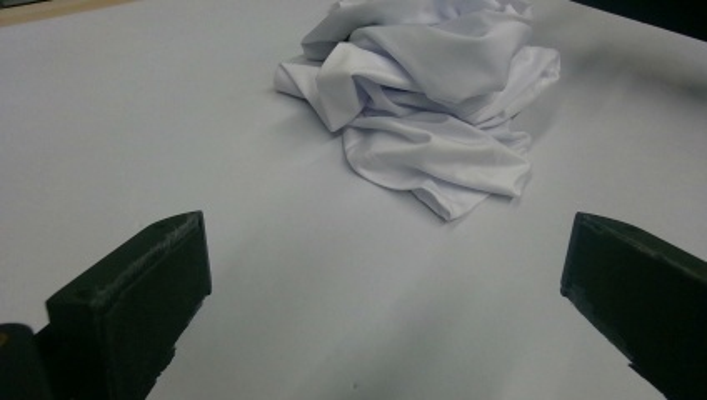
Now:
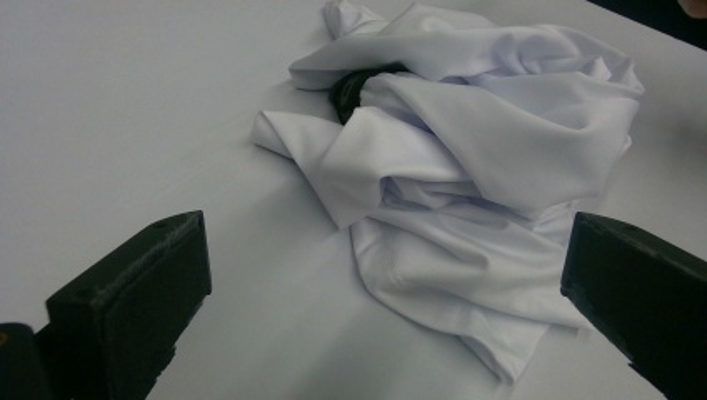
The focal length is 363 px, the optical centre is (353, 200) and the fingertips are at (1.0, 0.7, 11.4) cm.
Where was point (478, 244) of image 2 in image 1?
[426, 129]
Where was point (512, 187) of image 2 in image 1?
[443, 84]
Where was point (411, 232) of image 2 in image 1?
[381, 130]
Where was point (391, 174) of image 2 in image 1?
[357, 72]
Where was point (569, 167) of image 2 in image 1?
[478, 65]
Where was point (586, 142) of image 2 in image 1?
[486, 45]
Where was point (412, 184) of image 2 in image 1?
[378, 90]
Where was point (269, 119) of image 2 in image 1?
[285, 68]
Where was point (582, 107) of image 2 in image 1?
[486, 28]
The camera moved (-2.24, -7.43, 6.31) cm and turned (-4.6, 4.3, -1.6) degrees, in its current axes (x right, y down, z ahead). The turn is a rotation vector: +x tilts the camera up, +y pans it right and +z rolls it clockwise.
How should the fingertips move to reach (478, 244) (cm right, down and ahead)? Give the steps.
Match in image 1: (426, 129)
Lens distortion: small
Corrected for the turn = (426, 129) rotated by (4.6, -4.3, 1.6) degrees = (401, 101)
Disparity in y = 101 - 244 = -143 px
Pixels from centre = 101 - 200 = -99 px
Depth = (focal length · move down - pixels from centre · move ahead) / disparity = (363 · (-7.43) - (-99) · 6.31) / (-143) = (-2697.09 - (-624.69)) / (-143) = -2072.4 / (-143) = 14.5 cm
Right of the camera = (x - centre x) · depth / focal length = (478 - 353) · 14.5 / 363 = 5.0 cm
Down from the camera = (y - centre y) · depth / focal length = (244 - 200) · 14.5 / 363 = 1.8 cm
Offset = (right, down, depth) - fingertips = (5.0, 1.8, 14.5) - (1.0, 0.7, 11.4) = (4.0, 1.1, 3.1) cm
Would closing now pinch that exact spot? no
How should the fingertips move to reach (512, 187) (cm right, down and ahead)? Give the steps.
Match in image 1: (443, 84)
Lens distortion: small
Corrected for the turn = (443, 84) rotated by (4.6, -4.3, 1.6) degrees = (420, 55)
Disparity in y = 55 - 187 = -132 px
Pixels from centre = 55 - 200 = -145 px
Depth = (focal length · move down - pixels from centre · move ahead) / disparity = (363 · (-7.43) - (-145) · 6.31) / (-132) = (-2697.09 - (-914.95)) / (-132) = -1782.14 / (-132) = 13.5 cm
Right of the camera = (x - centre x) · depth / focal length = (512 - 353) · 13.5 / 363 = 5.9 cm
Down from the camera = (y - centre y) · depth / focal length = (187 - 200) · 13.5 / 363 = -0.5 cm
Offset = (right, down, depth) - fingertips = (5.9, -0.5, 13.5) - (1.0, 0.7, 11.4) = (4.9, -1.2, 2.1) cm
Would closing now pinch that exact spot? no
